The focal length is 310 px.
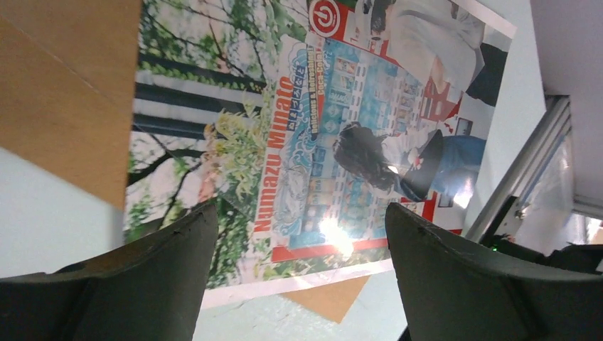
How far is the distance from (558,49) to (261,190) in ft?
1.795

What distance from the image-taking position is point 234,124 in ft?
0.666

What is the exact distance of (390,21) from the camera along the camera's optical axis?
261 millimetres

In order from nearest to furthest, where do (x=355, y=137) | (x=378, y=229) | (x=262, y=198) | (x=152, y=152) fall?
1. (x=152, y=152)
2. (x=262, y=198)
3. (x=355, y=137)
4. (x=378, y=229)

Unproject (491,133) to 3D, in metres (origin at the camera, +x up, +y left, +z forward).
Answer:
(0.050, -0.248, 0.403)

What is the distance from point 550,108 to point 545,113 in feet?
0.054

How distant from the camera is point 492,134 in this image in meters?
0.405

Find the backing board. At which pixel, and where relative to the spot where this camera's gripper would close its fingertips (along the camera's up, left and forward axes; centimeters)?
(65, 85), offset (6.1, 11.7, 0.1)

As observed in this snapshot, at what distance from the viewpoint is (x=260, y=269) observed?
9.47 inches

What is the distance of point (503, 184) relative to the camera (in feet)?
1.510

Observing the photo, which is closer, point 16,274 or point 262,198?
point 16,274

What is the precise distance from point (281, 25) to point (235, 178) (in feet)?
0.357

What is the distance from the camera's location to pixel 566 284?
47 millimetres

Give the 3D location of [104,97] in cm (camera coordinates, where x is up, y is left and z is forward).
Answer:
(3.9, 10.5, 16.0)

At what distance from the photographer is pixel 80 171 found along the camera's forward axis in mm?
162

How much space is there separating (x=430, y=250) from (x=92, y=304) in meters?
0.089

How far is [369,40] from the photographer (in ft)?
0.827

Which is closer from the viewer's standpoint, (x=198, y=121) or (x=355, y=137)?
(x=198, y=121)
